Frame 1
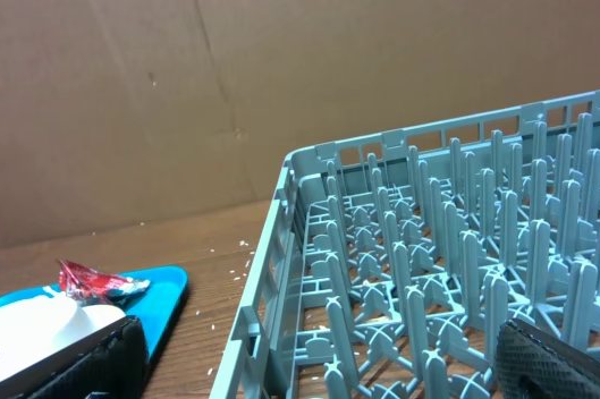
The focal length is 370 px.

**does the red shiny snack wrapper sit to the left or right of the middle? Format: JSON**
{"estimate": "left"}

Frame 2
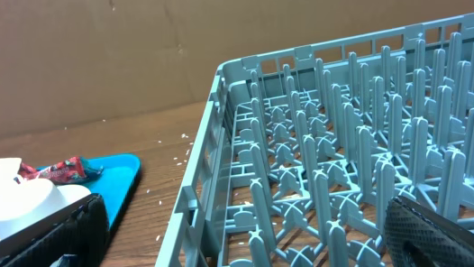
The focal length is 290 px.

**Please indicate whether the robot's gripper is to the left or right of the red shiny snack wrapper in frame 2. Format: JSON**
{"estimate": "right"}

